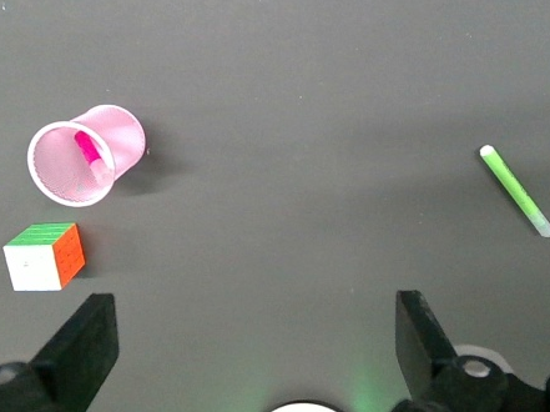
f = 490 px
Prompt: I'm aiming for the pink marker seen at x=102, y=175: left or right from here?
Response: left

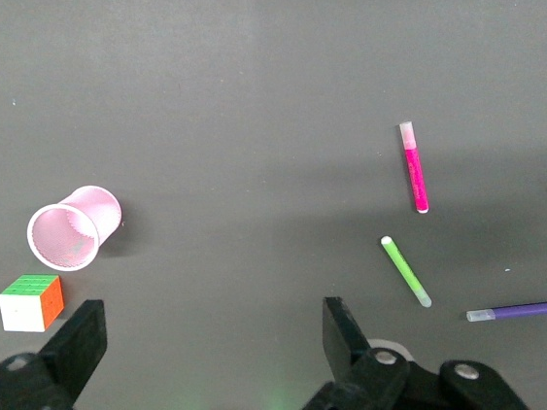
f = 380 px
Prompt: I'm aiming for the pink cup: left or right from here?
Response: left

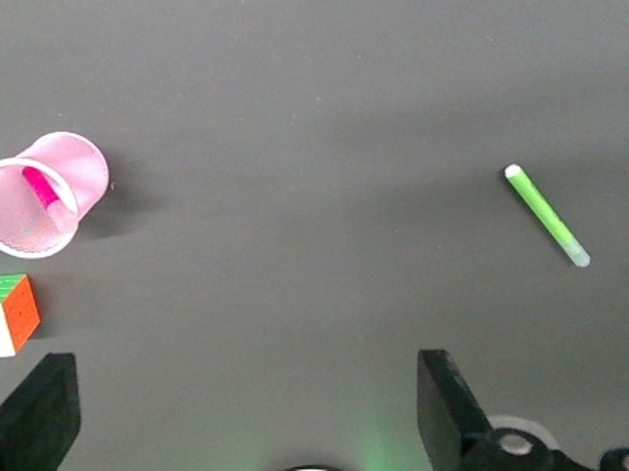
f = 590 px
Prompt: I'm aiming for the pink marker: left or right from here?
Response: left

